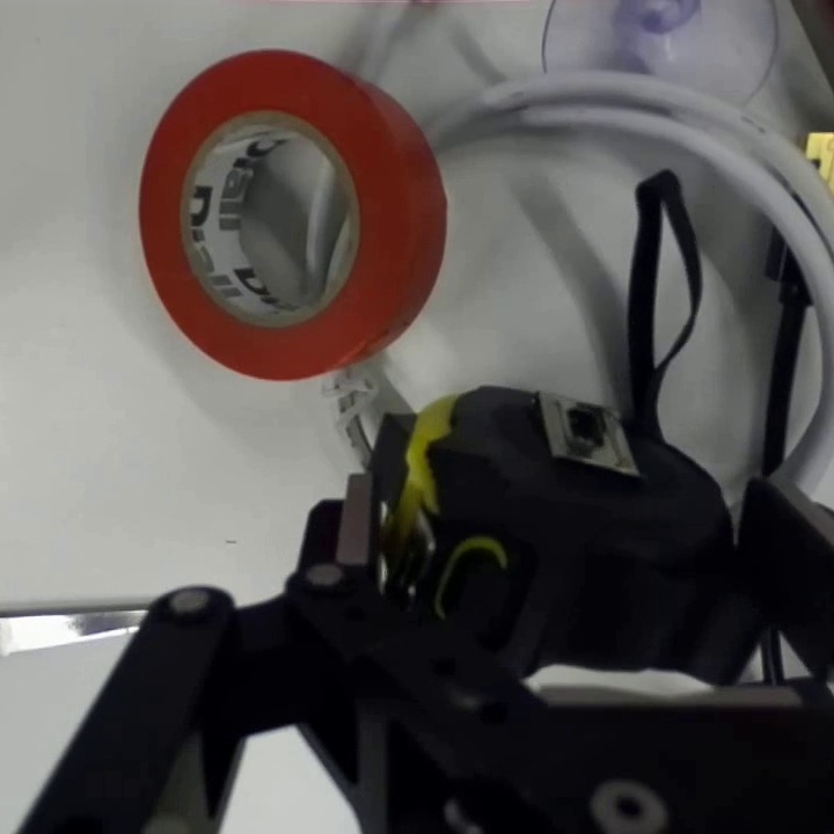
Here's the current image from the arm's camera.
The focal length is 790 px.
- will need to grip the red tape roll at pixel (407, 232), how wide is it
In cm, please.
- 6.7 centimeters
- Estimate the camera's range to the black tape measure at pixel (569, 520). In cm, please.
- 14.4 centimeters
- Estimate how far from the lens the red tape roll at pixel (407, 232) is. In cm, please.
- 15.4 centimeters
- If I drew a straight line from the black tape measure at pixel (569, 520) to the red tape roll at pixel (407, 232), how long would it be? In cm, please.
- 6.3 centimeters
